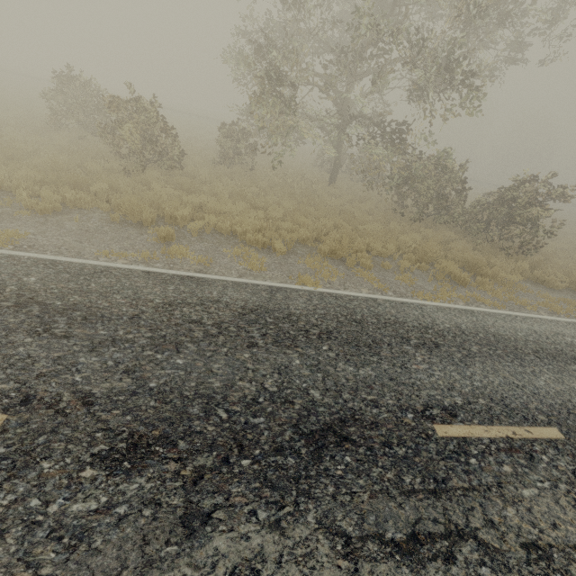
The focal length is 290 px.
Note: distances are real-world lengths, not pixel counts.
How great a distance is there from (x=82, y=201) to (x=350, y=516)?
32.3ft

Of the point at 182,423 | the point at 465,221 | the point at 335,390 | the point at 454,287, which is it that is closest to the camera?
the point at 182,423

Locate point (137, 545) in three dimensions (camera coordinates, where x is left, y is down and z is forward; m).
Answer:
(1.27, 2.17, 2.43)

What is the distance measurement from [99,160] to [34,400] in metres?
12.0

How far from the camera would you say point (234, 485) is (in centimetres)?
295

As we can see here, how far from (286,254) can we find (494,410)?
603 centimetres

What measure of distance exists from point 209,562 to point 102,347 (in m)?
2.93

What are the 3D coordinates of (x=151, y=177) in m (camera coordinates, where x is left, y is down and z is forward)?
(5.15, -4.16, 10.88)

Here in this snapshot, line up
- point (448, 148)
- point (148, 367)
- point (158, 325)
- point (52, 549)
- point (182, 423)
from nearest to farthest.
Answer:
point (52, 549) → point (182, 423) → point (148, 367) → point (158, 325) → point (448, 148)

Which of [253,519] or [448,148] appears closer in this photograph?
[253,519]

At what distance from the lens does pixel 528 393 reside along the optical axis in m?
5.12

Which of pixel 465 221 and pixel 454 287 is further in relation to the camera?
pixel 465 221

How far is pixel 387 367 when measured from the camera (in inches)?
194

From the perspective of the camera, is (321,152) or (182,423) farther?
(321,152)

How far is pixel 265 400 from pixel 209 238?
19.0 feet

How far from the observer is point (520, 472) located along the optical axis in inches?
148

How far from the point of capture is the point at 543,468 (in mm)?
3881

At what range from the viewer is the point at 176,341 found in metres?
4.44

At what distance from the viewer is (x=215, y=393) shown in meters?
3.80

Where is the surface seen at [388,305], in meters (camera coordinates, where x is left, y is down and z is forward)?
(-2.41, 0.42, 6.93)

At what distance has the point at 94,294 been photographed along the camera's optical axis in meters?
5.02

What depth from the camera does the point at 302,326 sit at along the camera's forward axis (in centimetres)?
546
